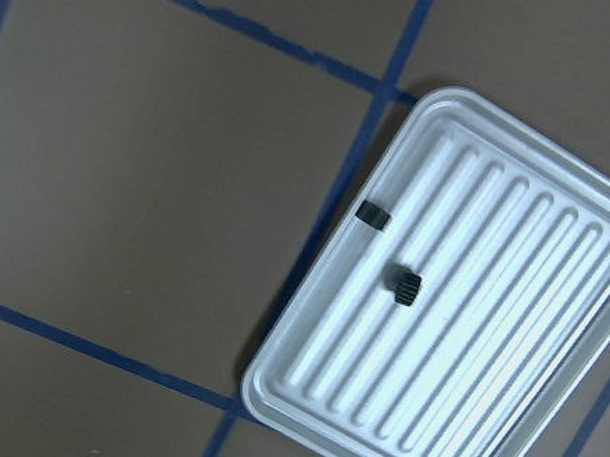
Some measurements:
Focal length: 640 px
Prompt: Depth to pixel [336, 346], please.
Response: about 43.9 centimeters

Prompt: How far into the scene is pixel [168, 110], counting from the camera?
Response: about 41.1 centimeters

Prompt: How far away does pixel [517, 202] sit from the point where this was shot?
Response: about 42.7 centimeters

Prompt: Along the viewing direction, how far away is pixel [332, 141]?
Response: about 41.8 centimeters

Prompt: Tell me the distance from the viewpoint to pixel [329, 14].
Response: about 40.5 centimeters

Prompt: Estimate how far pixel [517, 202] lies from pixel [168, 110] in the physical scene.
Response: about 23.4 centimeters

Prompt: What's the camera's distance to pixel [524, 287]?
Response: about 43.7 centimeters

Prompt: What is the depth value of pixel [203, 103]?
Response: about 41.1 centimeters

